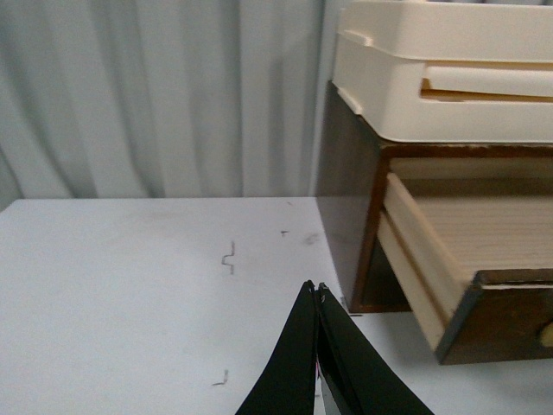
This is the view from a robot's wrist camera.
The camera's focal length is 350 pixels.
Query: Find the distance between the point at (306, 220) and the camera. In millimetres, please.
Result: It's about 592 millimetres away.
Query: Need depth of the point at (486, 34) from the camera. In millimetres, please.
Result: Looks like 264 millimetres.
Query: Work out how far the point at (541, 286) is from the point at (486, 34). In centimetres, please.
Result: My estimate is 19.7 centimetres.
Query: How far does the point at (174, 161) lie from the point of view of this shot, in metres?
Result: I'd say 0.591 metres.
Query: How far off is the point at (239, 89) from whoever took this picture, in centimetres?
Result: I'd estimate 53.6 centimetres.
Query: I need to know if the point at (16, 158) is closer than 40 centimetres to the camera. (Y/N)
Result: N
